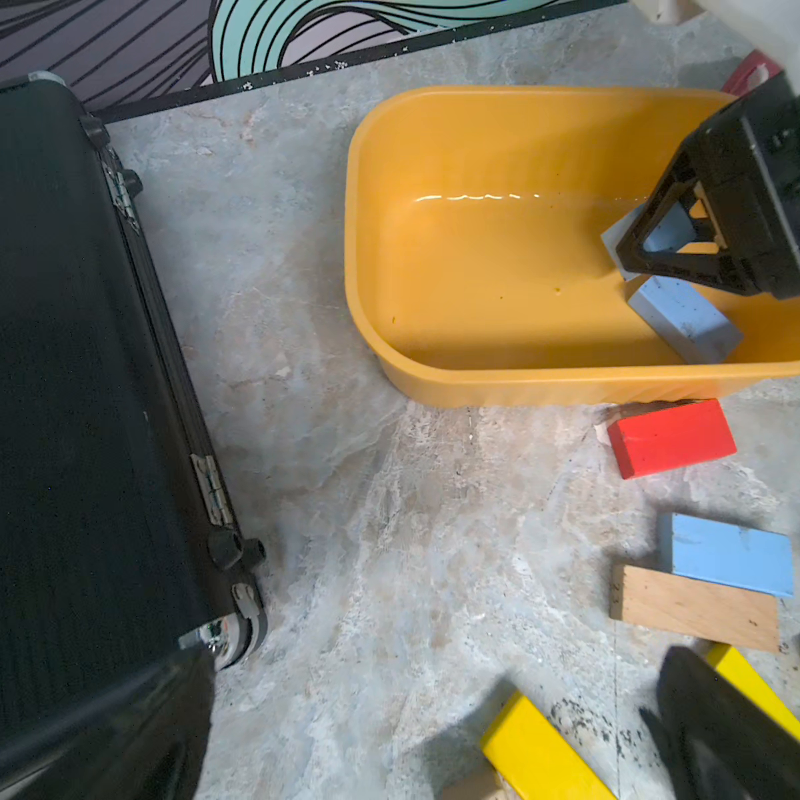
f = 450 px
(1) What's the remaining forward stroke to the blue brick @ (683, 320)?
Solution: ~19.1 cm
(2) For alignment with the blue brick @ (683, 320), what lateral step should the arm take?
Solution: Right 14.4 cm
